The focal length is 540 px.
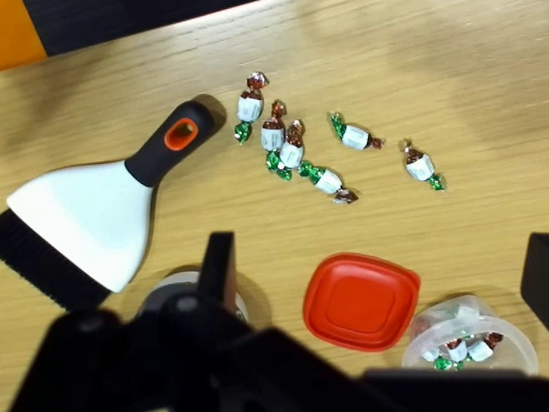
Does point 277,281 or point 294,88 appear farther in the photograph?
point 277,281

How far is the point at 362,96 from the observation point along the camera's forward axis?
0.474m

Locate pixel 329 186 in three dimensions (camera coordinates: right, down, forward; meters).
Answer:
(0.052, -0.018, 0.506)

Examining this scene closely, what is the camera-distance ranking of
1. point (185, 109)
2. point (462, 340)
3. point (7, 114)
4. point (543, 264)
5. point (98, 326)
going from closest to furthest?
point (98, 326)
point (543, 264)
point (185, 109)
point (7, 114)
point (462, 340)

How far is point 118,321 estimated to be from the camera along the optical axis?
0.113 metres

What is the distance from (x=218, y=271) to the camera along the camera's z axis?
5.17 inches

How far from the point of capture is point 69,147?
1.714 ft

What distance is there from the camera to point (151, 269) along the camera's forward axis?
1.900 ft

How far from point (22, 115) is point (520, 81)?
45.5cm

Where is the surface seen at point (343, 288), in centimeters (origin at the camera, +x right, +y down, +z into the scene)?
(7.3, 8.8, 56.9)

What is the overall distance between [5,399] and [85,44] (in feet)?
2.966

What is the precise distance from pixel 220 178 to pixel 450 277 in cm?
25.7

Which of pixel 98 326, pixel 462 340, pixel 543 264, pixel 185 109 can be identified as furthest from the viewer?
pixel 462 340

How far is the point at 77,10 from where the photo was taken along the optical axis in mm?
1290

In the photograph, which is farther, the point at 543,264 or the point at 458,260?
the point at 458,260

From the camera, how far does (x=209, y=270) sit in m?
0.131

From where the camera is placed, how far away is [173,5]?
4.150ft

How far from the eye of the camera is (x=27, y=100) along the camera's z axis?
50.4 cm

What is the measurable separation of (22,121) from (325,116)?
0.291 metres

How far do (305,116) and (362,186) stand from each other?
89 mm

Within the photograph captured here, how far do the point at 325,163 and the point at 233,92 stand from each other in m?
0.108

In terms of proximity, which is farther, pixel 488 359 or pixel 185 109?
pixel 488 359

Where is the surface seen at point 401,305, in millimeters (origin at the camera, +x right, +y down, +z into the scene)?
(135, 106, 570)
